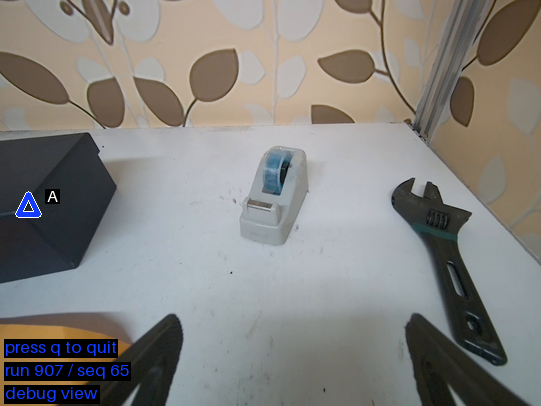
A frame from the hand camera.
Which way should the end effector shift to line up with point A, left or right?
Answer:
Left
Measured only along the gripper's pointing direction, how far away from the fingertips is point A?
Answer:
9.8 cm
